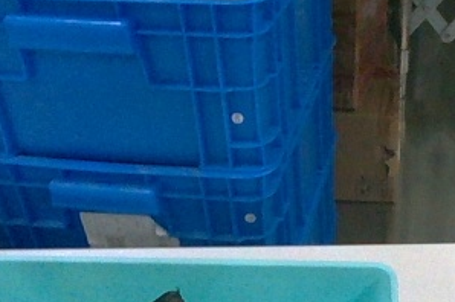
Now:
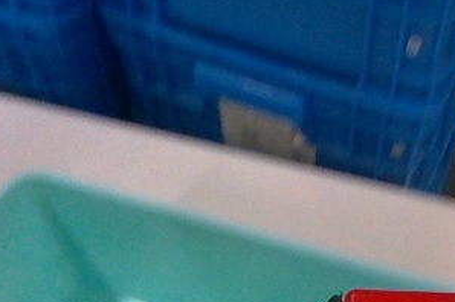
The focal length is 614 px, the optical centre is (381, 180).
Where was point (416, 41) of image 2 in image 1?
[238, 116]
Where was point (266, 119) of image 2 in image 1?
[127, 222]
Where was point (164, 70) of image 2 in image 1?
[22, 200]
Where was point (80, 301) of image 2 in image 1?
out of view
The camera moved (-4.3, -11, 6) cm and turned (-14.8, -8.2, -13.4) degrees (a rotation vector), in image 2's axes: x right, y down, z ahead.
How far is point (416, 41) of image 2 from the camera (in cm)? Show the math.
Same point in image 1: (238, 116)
Lens distortion: small
Without the rotation = (238, 116) rotated by (14.8, 8.2, 13.4) degrees = (360, -72)
Disparity in y = -72 − 41 = -113 px
Pixels from centre = -72 − 180 = -252 px
Depth = (focal length × move down − pixels from centre × move ahead) / disparity = (614 × (-11) − (-252) × 6) / (-113) = (-6754 − (-1512)) / (-113) = -5242 / (-113) = 46.4 cm
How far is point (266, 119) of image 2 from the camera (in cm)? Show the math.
Same point in image 1: (127, 222)
Lens distortion: small
Without the rotation = (127, 222) rotated by (14.8, 8.2, 13.4) degrees = (235, 16)
Disparity in y = 16 − 119 = -103 px
Pixels from centre = 16 − 180 = -164 px
Depth = (focal length × move down − pixels from centre × move ahead) / disparity = (614 × (-11) − (-164) × 6) / (-103) = (-6754 − (-984)) / (-103) = -5770 / (-103) = 56.0 cm
